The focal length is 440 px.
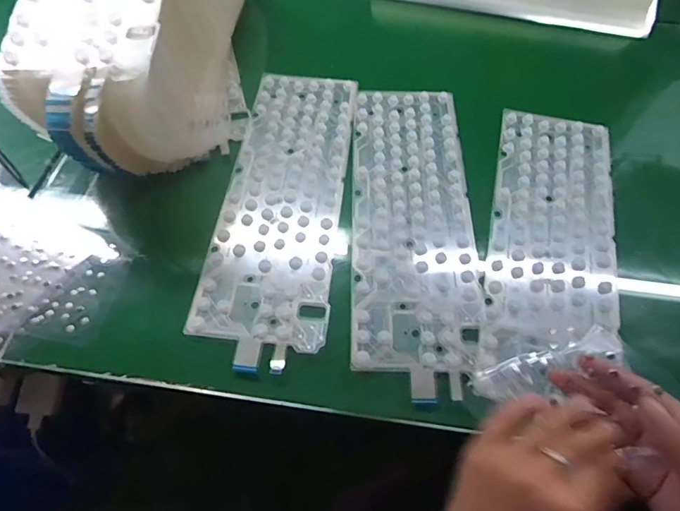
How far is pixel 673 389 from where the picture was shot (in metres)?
0.588

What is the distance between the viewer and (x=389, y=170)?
47.9 centimetres

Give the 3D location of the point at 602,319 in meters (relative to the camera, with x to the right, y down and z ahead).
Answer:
(0.229, 0.055, 0.381)

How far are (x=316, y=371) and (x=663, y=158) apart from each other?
0.893m

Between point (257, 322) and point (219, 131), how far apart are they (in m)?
0.235

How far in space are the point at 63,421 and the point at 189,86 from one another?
0.635 metres

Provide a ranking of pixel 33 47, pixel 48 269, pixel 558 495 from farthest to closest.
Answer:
pixel 48 269 → pixel 33 47 → pixel 558 495

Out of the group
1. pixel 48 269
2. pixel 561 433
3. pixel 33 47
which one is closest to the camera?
pixel 561 433

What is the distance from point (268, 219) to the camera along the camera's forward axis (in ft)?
1.467

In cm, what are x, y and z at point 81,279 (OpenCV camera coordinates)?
(-23.9, 2.2, 41.1)

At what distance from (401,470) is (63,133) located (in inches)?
23.08

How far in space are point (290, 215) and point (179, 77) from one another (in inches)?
7.08

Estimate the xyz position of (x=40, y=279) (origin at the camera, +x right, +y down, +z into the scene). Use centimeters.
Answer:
(-27.6, 2.2, 41.0)

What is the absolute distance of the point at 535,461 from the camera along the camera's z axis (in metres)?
0.251

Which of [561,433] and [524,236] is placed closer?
[561,433]

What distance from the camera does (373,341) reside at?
381 mm

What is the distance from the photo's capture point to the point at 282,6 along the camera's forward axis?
67.9cm

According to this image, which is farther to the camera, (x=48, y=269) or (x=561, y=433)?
(x=48, y=269)

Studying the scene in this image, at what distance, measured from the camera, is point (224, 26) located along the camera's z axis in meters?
0.538

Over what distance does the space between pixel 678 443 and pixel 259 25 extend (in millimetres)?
713

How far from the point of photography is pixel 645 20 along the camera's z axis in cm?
55.6

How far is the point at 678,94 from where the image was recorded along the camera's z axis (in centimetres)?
73.8

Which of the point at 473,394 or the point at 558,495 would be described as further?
the point at 473,394
